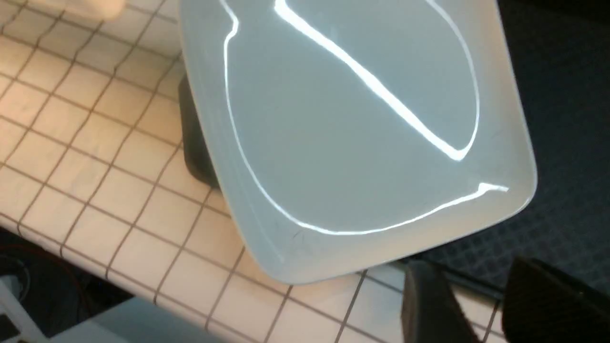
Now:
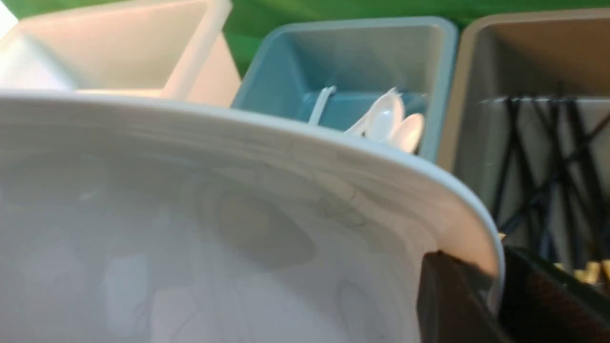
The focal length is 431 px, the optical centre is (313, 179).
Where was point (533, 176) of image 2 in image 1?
out of view
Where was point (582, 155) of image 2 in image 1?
out of view
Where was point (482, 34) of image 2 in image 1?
out of view
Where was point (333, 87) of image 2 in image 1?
out of view
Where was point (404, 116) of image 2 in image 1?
out of view
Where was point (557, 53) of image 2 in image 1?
out of view
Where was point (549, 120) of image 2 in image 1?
out of view
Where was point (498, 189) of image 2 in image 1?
out of view
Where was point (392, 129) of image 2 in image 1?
out of view
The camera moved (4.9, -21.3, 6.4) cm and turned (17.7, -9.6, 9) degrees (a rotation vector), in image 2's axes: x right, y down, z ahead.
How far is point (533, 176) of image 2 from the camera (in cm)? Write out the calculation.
In image 1: out of view, so can't triangulate
Depth by eye ~ 42.2 cm
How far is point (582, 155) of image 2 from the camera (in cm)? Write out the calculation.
In image 1: out of view, so can't triangulate
Depth by eye ~ 41.7 cm
